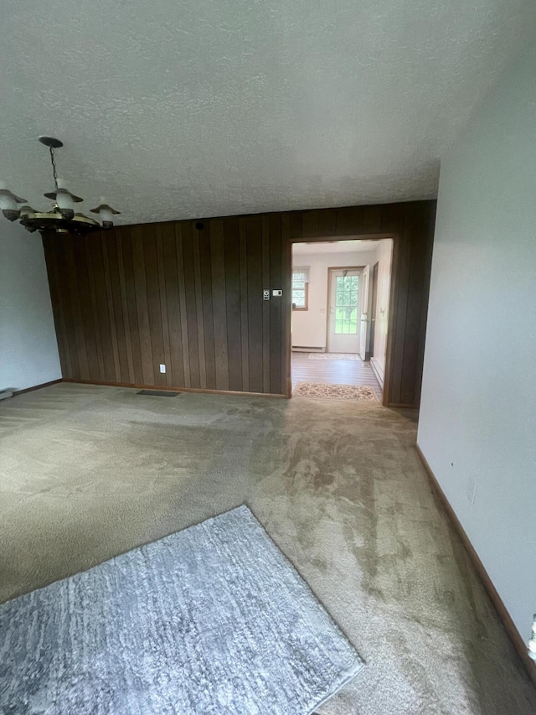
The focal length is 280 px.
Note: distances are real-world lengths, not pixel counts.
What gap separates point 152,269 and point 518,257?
4.02 m

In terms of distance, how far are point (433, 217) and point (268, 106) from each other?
237 cm

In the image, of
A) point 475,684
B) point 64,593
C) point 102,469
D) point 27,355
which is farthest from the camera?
point 27,355

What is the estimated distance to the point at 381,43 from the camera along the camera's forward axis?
47.0 inches

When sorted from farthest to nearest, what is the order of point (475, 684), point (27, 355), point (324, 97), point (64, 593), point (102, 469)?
point (27, 355), point (102, 469), point (324, 97), point (64, 593), point (475, 684)

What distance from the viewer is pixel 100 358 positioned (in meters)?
4.57

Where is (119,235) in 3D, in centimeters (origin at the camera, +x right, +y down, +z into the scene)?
(-214, -176, 405)

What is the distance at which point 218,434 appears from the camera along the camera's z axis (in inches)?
112

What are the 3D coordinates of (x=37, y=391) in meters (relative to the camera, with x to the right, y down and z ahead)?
(-3.49, 0.52, 4.27)

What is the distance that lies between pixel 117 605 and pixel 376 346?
5.16 metres

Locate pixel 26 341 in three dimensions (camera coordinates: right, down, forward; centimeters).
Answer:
(-365, -24, 425)

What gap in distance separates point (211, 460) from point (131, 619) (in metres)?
1.23

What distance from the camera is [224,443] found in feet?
8.68

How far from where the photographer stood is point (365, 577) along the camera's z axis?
1.34 metres

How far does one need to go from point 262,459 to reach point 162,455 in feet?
2.90

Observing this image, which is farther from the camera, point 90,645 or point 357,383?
point 357,383

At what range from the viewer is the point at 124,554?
148 centimetres

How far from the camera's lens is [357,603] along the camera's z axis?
1231 mm

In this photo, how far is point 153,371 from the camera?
172 inches

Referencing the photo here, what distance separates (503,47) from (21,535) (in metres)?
3.39

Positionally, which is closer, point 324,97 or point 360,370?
point 324,97

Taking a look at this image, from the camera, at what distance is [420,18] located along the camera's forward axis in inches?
42.6

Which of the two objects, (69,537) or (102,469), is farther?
(102,469)
